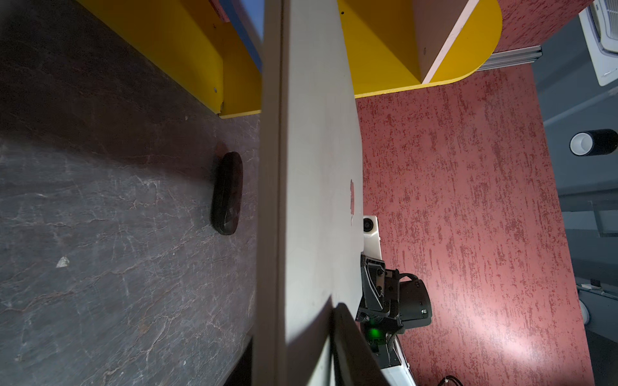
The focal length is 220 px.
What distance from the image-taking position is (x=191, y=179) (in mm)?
359

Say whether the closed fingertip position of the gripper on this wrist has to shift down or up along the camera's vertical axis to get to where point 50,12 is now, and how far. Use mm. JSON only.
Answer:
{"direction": "up", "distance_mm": 201}

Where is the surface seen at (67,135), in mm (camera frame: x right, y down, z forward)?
(-220, -49, 199)

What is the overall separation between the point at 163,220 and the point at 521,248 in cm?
99.4

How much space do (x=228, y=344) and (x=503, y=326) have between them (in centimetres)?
83.7

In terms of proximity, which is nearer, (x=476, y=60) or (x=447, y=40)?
(x=447, y=40)

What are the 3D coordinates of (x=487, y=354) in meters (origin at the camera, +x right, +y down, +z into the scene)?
(0.577, 0.488, 0.691)

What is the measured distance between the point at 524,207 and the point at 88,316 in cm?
106.1

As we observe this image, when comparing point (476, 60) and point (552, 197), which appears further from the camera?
point (552, 197)

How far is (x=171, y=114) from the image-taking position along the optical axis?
1.067ft

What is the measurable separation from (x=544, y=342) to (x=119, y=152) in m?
1.143

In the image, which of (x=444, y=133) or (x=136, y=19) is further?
(x=444, y=133)

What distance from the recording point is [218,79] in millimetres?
445

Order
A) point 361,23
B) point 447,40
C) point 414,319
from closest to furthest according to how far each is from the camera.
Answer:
point 447,40, point 414,319, point 361,23

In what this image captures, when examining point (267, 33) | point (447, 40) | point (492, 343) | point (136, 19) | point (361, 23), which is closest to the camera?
point (267, 33)

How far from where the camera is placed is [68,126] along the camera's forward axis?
0.200 m

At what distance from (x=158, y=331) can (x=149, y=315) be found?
2.7 centimetres

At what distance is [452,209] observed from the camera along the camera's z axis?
752 millimetres

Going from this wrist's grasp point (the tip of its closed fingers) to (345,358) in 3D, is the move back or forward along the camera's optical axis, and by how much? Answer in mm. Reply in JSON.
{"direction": "back", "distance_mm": 30}

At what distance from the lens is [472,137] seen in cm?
76.6

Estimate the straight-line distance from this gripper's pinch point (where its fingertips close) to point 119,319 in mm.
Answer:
253

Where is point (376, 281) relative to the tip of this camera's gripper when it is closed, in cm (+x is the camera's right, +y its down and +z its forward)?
(10.0, 7.2, 21.8)

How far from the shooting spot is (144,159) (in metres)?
0.276

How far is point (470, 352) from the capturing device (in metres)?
0.699

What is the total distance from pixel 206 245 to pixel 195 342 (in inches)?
5.49

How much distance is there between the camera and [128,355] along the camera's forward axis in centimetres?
23.7

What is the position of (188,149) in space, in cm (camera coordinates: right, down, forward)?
(-19.5, -6.6, 35.7)
